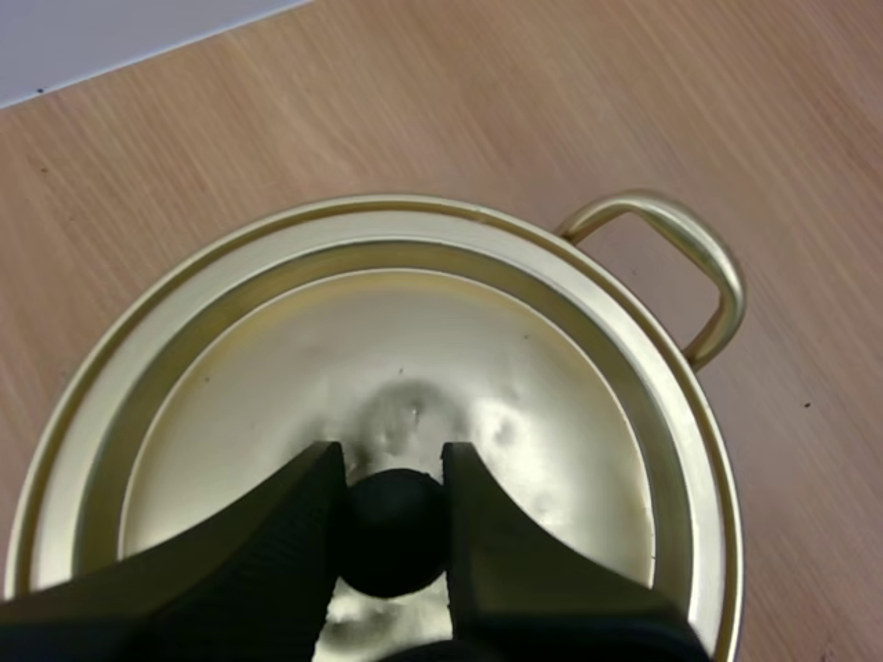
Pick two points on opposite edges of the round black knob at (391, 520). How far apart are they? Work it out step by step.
Actual size ≈ 2.5 cm
Edges: (391, 470), (391, 596)
Apparent size = 596 - 470 = 126 px
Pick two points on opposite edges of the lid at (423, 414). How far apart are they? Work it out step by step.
Actual size ≈ 16.3 cm
Edges: (70, 384), (721, 440)
Apparent size = √((721 - 70)² + (440 - 384)²) = 653 px
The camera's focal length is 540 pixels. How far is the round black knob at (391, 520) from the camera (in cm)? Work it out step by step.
Depth = focal length × actual size / apparent size = 540 × 2.5 / 126 = 10.7 cm
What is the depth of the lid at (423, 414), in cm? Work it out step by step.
Depth = focal length × actual size / apparent size = 540 × 16.3 / 653 = 13.5 cm
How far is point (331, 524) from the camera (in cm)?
11.2
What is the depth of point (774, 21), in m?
0.275
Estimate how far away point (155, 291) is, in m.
0.134
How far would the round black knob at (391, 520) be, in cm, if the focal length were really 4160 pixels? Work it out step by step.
Depth = focal length × actual size / apparent size = 4160 × 2.5 / 126 = 82.5 cm
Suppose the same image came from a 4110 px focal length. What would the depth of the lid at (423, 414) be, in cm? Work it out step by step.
Depth = focal length × actual size / apparent size = 4110 × 16.3 / 653 = 102.6 cm
